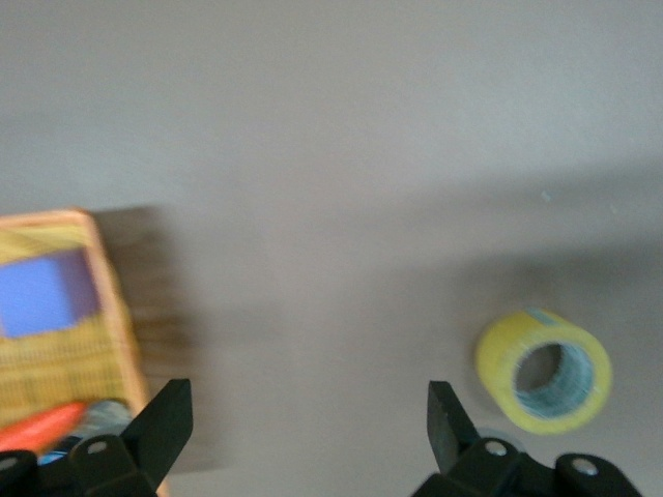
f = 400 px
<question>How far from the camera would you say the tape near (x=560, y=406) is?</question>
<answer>The depth is 15.0 inches.</answer>
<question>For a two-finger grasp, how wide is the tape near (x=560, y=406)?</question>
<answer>Close to 4.0 inches.</answer>
